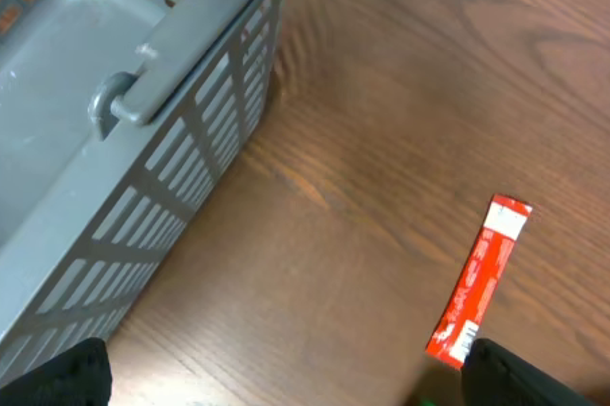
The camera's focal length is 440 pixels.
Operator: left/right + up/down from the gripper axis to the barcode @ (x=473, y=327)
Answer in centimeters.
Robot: 16.3 cm to the right; 18.9 cm down.
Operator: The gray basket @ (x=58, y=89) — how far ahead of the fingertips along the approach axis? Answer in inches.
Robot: 12.7 in.
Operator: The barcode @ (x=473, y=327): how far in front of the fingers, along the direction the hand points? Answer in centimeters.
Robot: 22.4 cm.
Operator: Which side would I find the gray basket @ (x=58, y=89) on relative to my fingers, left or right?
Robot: Left.
